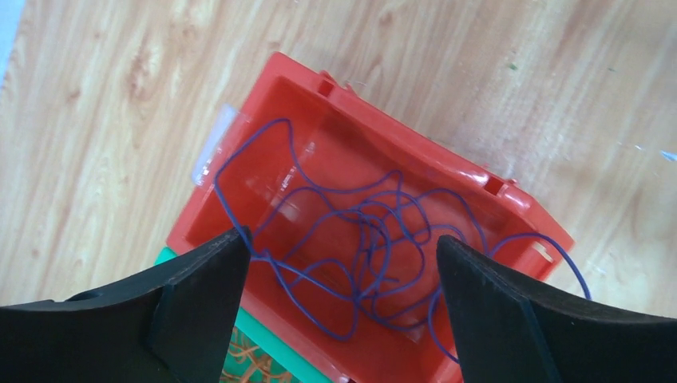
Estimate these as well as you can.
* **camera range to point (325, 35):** 0.245 m
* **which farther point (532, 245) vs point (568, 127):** point (568, 127)
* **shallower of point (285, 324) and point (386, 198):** point (285, 324)
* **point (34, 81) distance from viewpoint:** 0.314 m
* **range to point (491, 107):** 0.218 m
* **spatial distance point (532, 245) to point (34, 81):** 0.426 m
